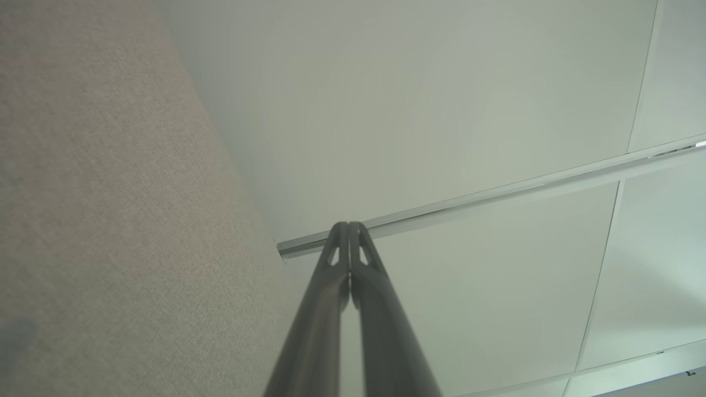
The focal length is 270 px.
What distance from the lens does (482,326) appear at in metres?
1.024

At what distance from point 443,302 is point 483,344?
32.2cm

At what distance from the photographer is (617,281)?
92.3 cm

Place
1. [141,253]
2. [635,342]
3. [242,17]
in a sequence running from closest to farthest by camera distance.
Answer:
[141,253] < [242,17] < [635,342]

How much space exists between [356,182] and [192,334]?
0.554 metres

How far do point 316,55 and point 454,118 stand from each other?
0.354 meters

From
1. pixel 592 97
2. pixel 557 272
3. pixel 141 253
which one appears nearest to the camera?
pixel 141 253

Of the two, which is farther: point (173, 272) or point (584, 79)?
point (584, 79)

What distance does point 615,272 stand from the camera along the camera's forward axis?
35.50 inches

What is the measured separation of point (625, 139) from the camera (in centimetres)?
71.3

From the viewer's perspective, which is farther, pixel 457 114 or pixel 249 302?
pixel 457 114

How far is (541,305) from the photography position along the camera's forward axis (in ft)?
3.255

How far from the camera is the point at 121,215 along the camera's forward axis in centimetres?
18.6

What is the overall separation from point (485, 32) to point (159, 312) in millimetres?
736

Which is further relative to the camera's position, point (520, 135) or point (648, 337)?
point (648, 337)

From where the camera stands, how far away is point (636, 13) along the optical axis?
0.565 m

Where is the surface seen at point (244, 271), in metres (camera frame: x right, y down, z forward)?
(-0.133, 0.077, 0.328)

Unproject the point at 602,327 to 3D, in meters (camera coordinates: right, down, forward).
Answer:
(0.996, 0.478, 1.038)

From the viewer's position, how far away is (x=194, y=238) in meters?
0.254

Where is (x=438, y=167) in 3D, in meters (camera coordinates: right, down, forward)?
(0.225, -0.110, 0.723)

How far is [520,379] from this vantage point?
3.981 ft

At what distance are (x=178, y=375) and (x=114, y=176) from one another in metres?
0.153

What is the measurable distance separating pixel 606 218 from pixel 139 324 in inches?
45.26
